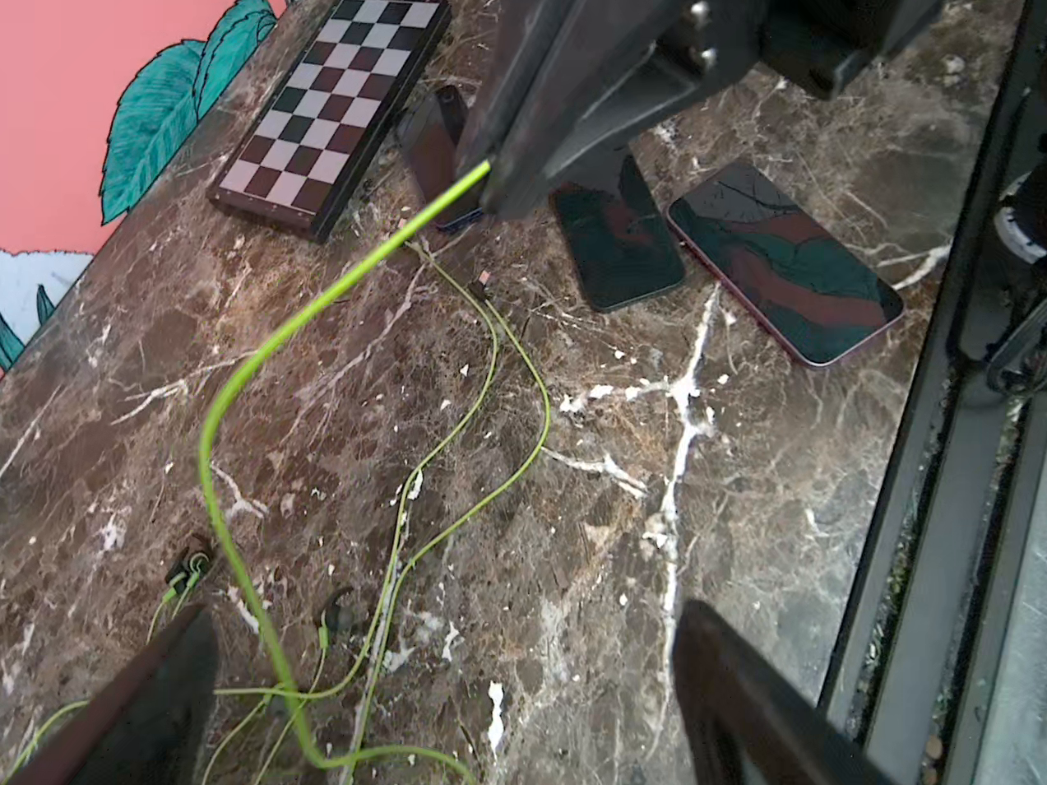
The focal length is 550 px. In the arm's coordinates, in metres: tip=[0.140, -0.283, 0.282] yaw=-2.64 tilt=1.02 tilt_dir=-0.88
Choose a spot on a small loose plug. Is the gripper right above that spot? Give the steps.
Small loose plug: pixel (483, 281)
Spot straight below the gripper: (580, 651)
Offset right in the image ≈ -0.045 m
Offset up in the image ≈ 0.238 m
Image right, in the arm's axes = (cos(yaw), sin(yaw)) = (cos(-2.64), sin(-2.64)) = (-0.877, -0.481)
Image up, in the arm's axes = (-sin(yaw), cos(yaw)) = (0.481, -0.877)
Move = offset right · image right + offset up · image up = -0.045 · (-0.877, -0.481) + 0.238 · (0.481, -0.877) = (0.154, -0.187) m
Goal = tip + move = (0.140, -0.283) + (0.154, -0.187) = (0.294, -0.470) m
Length of the move = √(0.154² + (-0.187)²) = 0.242 m
Lined up (within 0.02 m)? 0.242 ≥ 0.02, so no
